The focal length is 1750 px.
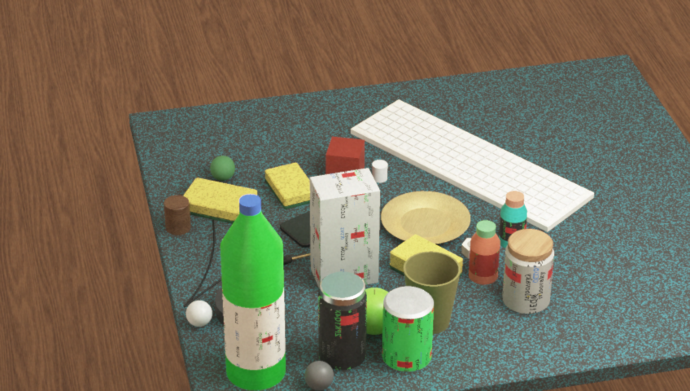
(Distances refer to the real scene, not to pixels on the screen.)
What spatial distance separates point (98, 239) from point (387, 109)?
1.304 metres

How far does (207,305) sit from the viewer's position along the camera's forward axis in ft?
8.782

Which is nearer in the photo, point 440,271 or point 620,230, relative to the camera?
point 440,271

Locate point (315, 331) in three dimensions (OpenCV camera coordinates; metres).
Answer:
(-0.045, 0.207, 2.680)

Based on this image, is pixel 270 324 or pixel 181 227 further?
pixel 181 227

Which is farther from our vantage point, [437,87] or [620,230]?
[437,87]

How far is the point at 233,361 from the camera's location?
8.373 feet

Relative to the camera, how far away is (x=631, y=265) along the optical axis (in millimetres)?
2813

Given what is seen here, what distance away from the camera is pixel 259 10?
5.151 metres

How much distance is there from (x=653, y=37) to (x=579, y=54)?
24.5cm

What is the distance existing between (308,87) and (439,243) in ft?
6.554

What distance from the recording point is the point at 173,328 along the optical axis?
13.027 feet

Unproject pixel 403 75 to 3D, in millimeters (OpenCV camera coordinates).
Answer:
(163, -332, 4858)

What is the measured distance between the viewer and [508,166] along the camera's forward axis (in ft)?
9.875

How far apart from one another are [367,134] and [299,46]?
6.315 ft

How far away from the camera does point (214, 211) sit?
289.9 cm

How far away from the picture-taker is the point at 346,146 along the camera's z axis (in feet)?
9.803
